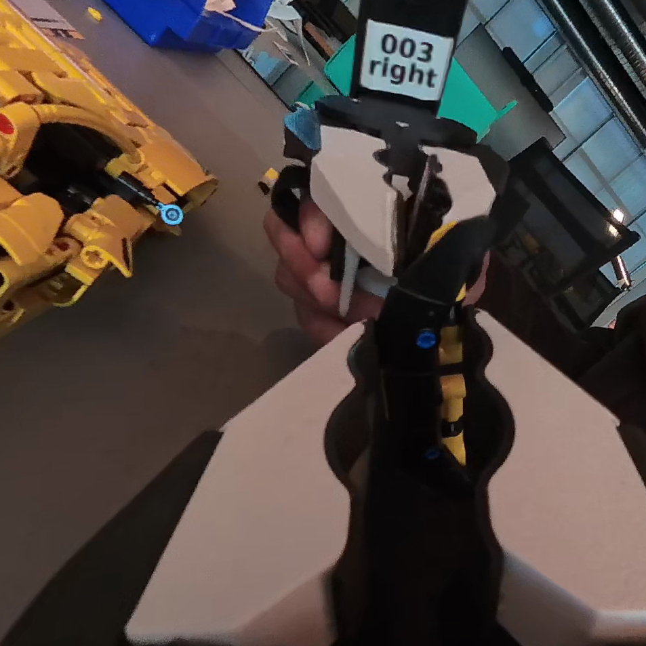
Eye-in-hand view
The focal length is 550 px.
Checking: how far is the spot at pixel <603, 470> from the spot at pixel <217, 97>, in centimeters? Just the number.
57.2
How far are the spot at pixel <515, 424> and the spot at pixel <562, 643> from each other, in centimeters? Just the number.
3.7
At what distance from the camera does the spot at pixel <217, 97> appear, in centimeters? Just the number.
58.0
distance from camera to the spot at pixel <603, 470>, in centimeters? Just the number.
7.7
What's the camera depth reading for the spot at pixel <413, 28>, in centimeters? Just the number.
25.0
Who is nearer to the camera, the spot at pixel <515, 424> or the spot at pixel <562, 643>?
spot at pixel <562, 643>
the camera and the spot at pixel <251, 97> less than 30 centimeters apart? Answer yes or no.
no
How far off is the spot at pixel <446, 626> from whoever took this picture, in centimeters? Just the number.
20.6
